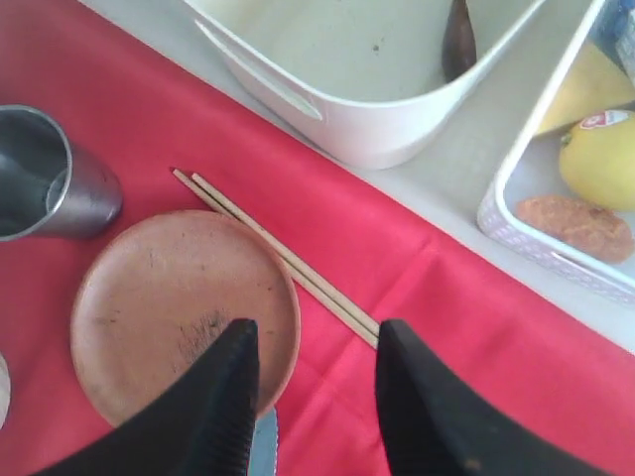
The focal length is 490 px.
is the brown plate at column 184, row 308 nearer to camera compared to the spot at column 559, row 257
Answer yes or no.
No.
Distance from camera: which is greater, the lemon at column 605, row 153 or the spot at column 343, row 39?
spot at column 343, row 39
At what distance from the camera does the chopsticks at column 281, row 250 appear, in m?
0.321
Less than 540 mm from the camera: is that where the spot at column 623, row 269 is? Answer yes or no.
Yes.
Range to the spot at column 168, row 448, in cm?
6.6
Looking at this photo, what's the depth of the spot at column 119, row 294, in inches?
12.8
